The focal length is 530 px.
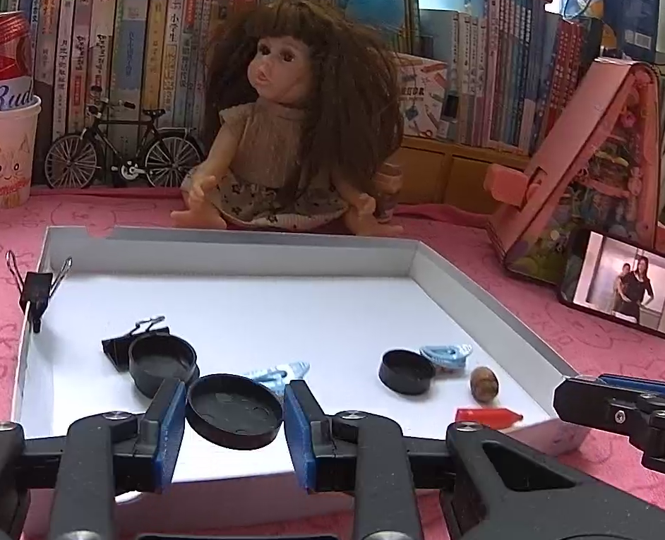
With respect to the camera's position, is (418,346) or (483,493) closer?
(483,493)

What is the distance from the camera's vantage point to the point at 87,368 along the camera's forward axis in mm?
248

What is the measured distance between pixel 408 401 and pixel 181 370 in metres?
0.129

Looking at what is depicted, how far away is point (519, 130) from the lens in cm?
72.5

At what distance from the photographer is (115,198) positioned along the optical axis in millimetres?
489

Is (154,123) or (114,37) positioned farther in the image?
(154,123)

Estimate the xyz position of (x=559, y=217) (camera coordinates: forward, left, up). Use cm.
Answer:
(50.0, -23.3, 5.1)

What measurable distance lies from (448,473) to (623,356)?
1.291 feet

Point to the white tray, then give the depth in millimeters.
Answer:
(312, 314), 359 millimeters

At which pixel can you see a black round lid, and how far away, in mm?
(234,411), 159 mm

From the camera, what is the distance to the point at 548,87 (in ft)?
2.339

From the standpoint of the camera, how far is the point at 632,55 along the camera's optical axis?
68.8 cm

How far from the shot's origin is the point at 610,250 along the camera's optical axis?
1.558 ft

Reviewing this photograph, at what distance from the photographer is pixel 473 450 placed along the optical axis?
92 millimetres

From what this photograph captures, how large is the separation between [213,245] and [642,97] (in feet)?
1.407

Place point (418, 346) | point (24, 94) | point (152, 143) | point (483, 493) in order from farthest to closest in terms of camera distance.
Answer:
point (152, 143), point (24, 94), point (418, 346), point (483, 493)

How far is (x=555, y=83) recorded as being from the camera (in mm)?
712

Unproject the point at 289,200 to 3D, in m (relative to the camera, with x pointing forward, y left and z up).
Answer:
(0.496, 0.040, 0.066)

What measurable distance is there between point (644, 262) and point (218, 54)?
0.472 metres
